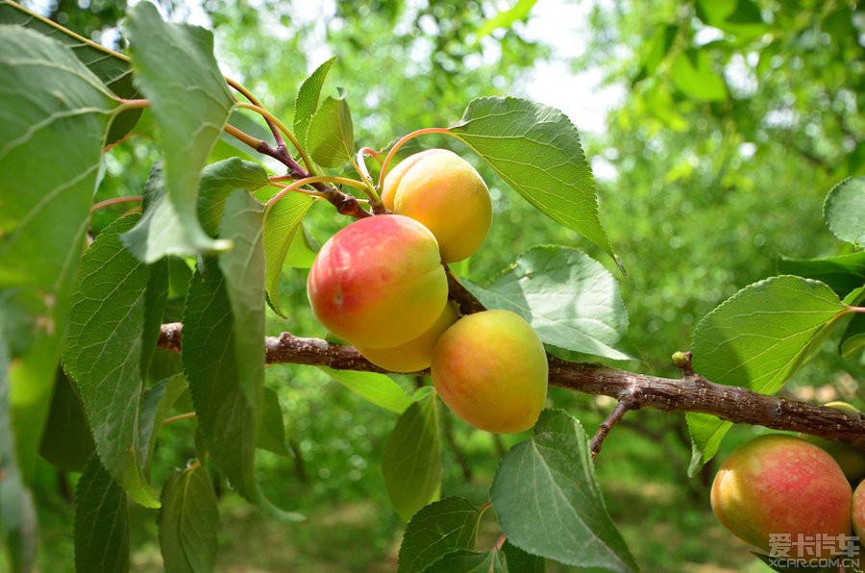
Side to side, the width of the apricot cluster at (414, 301) is about 64 millimetres.
The apricot at (379, 282) has a width of 42 millimetres.
Measured along its longest side, the apricot cluster at (414, 301) is about 95 millimetres.
From where the picture was taken, the apricot at (379, 282) is about 301 millimetres away.
